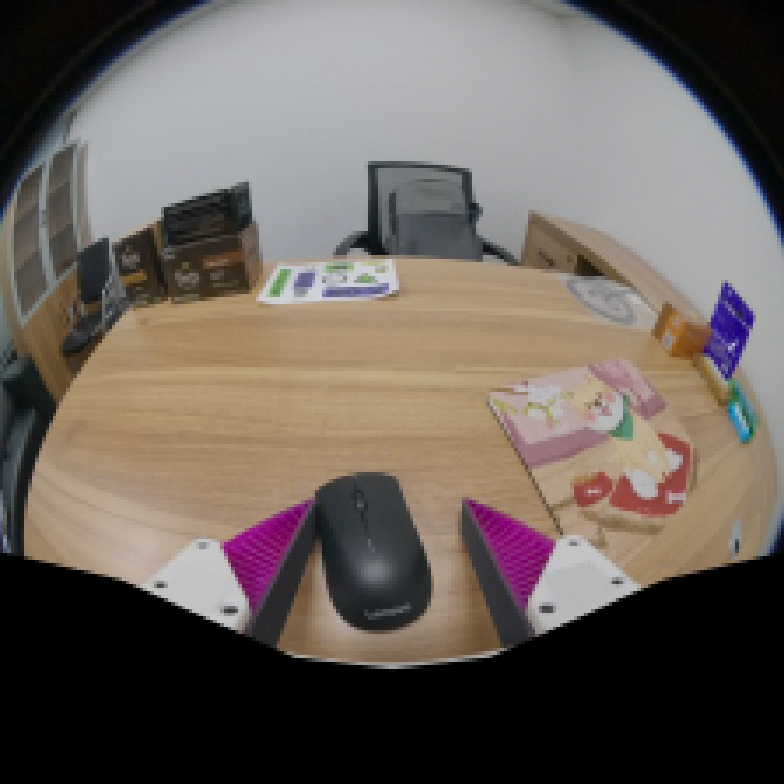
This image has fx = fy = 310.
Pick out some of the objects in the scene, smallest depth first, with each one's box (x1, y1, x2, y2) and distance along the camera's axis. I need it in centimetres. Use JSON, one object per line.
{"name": "cartoon dog mouse pad", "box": [490, 360, 696, 556], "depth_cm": 22.4}
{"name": "brown cardboard box", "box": [161, 220, 262, 304], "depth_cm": 37.4}
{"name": "sticker sheet", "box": [259, 259, 399, 304], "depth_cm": 44.4}
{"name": "black mesh office chair", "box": [332, 161, 518, 266], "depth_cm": 94.1}
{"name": "gray backpack", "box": [385, 178, 483, 262], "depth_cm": 95.1}

